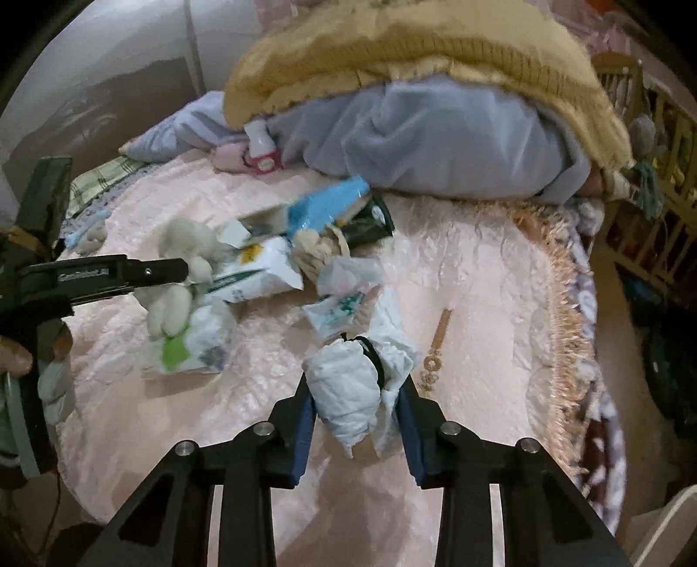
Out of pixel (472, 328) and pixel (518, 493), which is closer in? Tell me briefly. Comparing how far pixel (472, 328) and pixel (518, 493) are from the camera, the nearer is pixel (518, 493).
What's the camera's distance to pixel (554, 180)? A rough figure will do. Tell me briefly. Pixel (554, 180) lies at roughly 0.19m from the camera.
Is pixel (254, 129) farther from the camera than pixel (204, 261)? yes
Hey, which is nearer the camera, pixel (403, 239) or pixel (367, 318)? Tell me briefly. Between pixel (403, 239) and pixel (367, 318), the one closer to the camera is pixel (367, 318).
